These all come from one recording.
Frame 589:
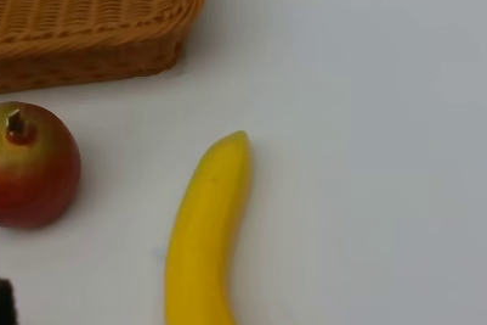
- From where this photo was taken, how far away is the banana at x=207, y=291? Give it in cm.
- 38.7 cm.
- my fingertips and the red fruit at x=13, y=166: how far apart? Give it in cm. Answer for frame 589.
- 32.7 cm.
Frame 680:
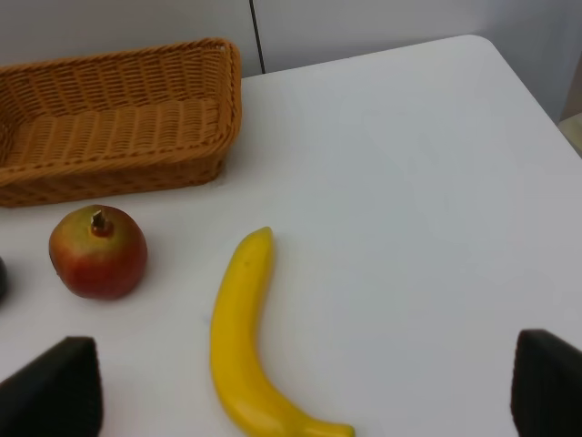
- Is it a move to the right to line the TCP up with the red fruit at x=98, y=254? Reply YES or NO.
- NO.
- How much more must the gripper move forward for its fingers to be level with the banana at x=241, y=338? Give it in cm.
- 23.3 cm.
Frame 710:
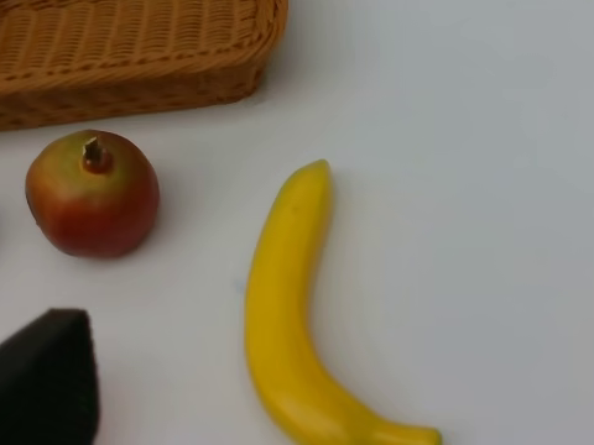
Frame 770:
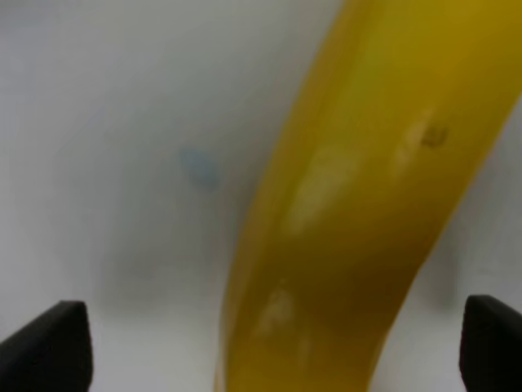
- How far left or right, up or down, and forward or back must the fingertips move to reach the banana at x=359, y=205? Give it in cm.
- 1.6 cm to the right; 3.4 cm up; 0.6 cm back.
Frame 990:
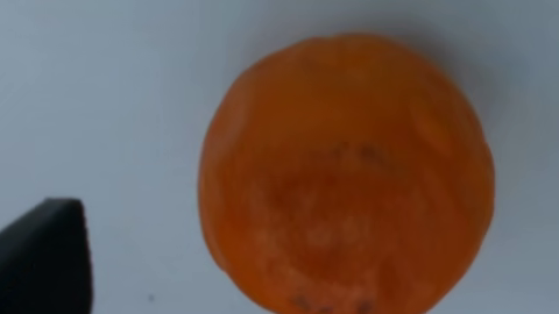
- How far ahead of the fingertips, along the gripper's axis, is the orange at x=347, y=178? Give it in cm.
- 3.5 cm.
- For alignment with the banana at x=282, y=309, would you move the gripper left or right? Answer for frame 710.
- Left.
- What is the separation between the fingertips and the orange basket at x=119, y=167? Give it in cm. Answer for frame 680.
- 39.8 cm.
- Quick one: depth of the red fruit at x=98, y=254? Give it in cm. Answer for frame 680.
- 41.2 cm.
